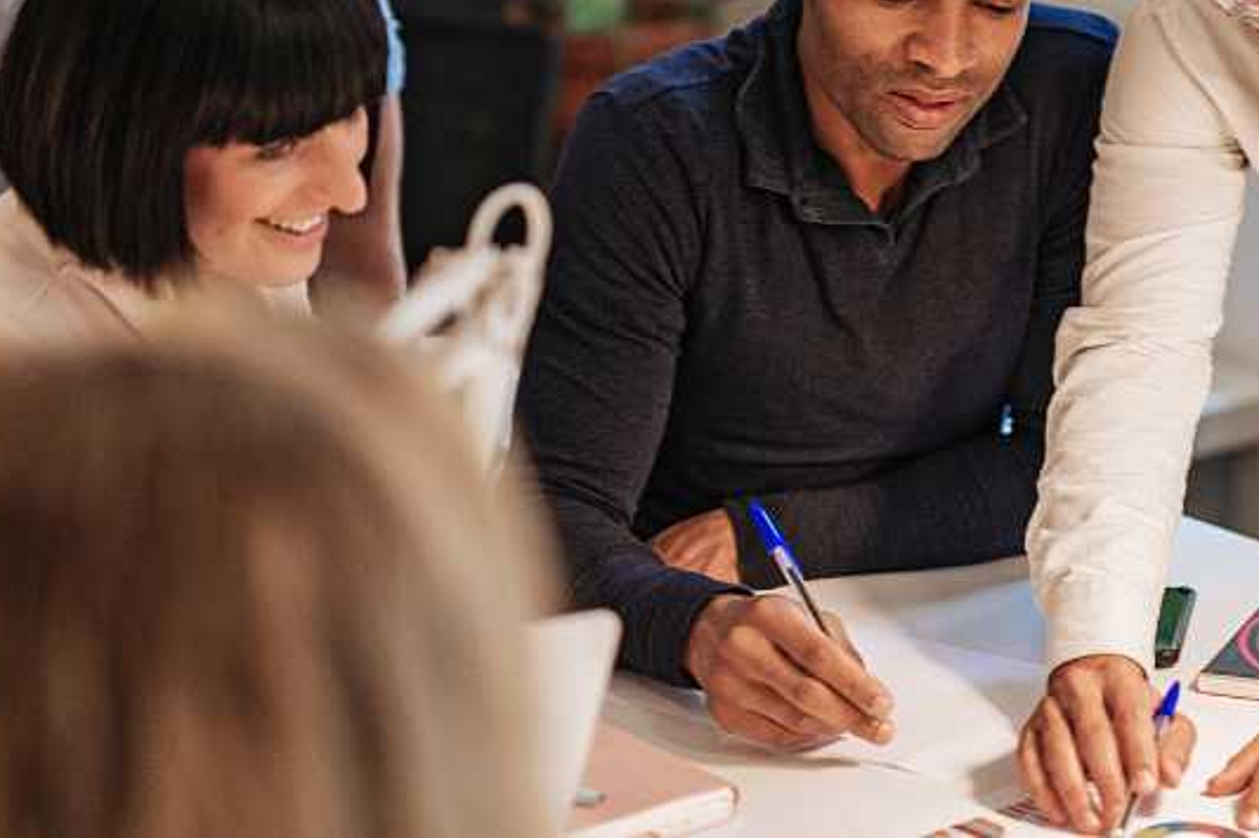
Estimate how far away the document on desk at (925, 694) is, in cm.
194.9
